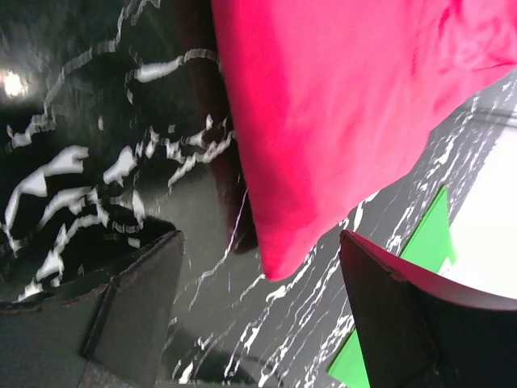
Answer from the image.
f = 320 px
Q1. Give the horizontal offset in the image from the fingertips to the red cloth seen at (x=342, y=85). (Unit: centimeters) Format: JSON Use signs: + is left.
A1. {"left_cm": -4.3}

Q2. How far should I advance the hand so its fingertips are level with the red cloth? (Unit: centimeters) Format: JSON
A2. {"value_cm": 6.5}

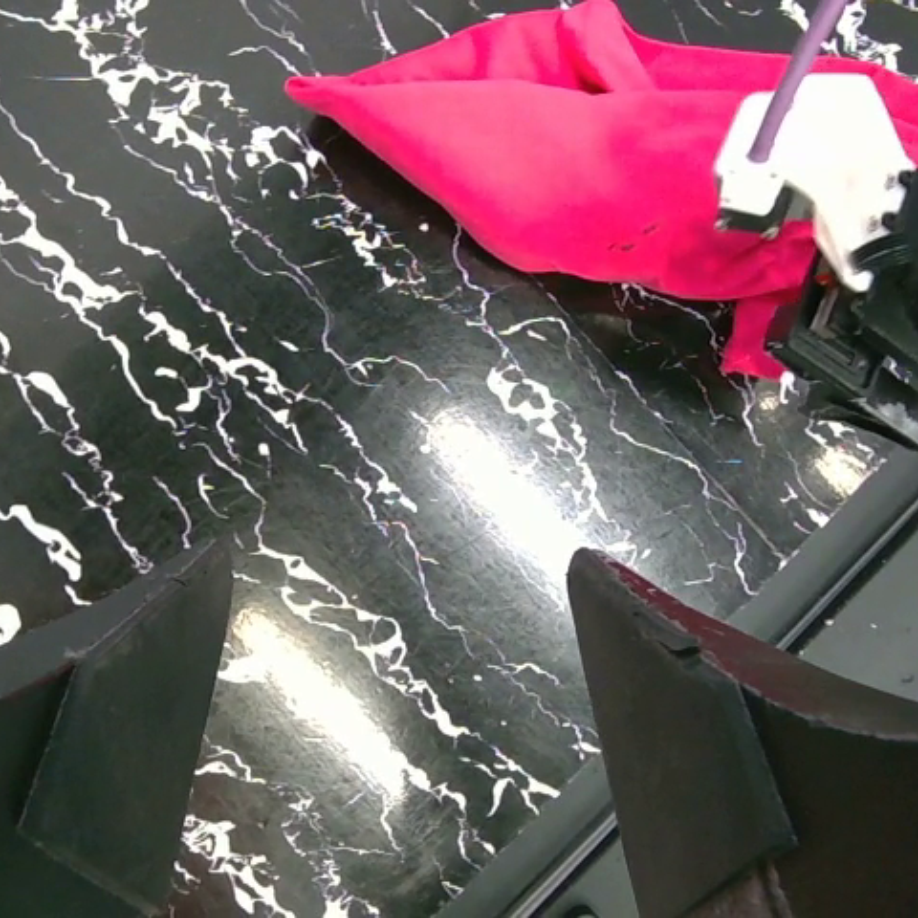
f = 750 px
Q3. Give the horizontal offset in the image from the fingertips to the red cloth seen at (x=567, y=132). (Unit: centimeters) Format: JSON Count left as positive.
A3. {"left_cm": -7.9}

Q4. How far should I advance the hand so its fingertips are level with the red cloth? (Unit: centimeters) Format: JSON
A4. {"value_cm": 28.7}

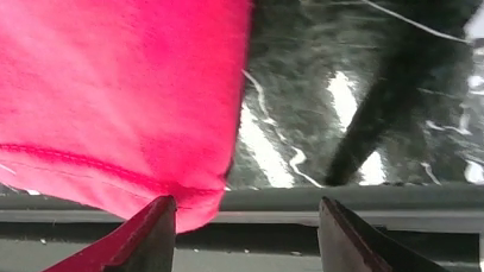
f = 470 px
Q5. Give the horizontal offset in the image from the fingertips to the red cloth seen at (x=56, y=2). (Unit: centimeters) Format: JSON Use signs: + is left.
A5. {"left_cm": 4.5}

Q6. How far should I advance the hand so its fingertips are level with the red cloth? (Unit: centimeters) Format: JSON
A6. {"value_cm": 1.7}

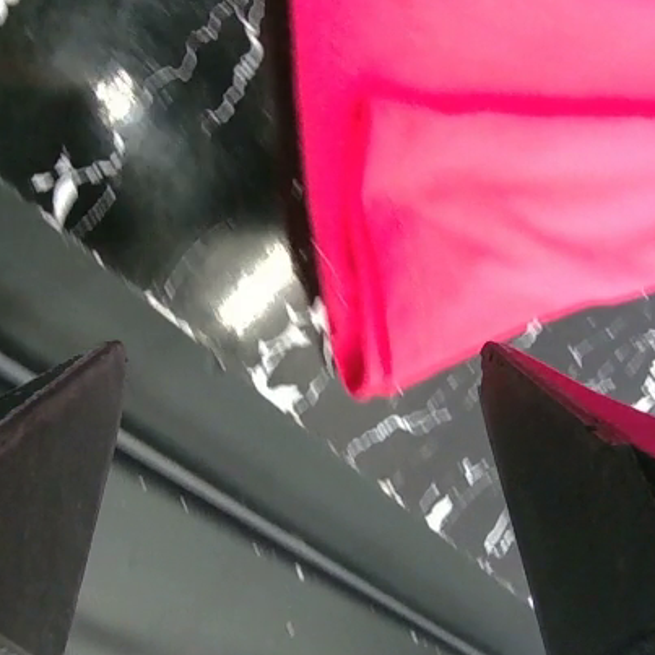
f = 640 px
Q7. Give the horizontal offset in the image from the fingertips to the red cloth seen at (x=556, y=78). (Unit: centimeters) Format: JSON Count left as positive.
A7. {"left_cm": -7.8}

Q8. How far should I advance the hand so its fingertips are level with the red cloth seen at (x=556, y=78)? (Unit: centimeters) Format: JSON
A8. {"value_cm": 8.8}

